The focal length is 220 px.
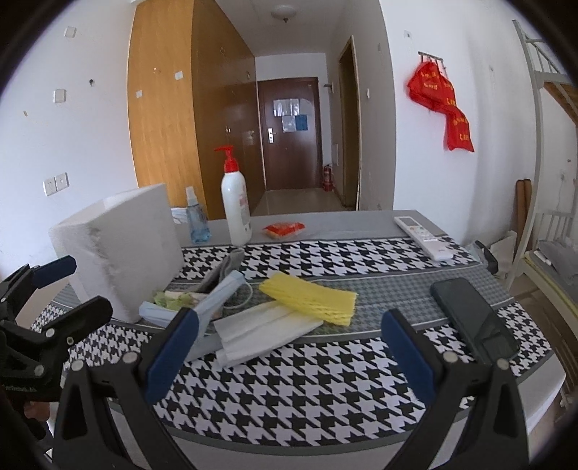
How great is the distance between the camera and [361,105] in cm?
160.9

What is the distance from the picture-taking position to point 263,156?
3635 mm

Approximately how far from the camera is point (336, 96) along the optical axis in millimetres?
2549

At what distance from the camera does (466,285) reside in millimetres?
250

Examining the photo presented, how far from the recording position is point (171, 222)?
1.132 ft

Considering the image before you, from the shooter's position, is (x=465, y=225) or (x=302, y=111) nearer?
(x=465, y=225)

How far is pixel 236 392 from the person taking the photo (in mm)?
174

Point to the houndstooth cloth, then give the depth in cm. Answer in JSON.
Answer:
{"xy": [289, 391], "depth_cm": 17.5}

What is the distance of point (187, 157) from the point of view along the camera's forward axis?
1.310 m

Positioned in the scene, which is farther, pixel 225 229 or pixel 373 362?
pixel 225 229

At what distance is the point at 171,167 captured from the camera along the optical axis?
134.2 centimetres

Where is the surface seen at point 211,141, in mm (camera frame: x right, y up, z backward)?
(-604, 812, -1511)

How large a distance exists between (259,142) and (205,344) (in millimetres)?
3731

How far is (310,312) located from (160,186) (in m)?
0.296

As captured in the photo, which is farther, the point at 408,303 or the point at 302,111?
the point at 302,111

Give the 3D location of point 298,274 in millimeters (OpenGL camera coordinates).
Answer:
(14, -44, -343)

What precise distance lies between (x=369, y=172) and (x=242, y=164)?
4.757ft

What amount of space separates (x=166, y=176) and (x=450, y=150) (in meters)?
1.960
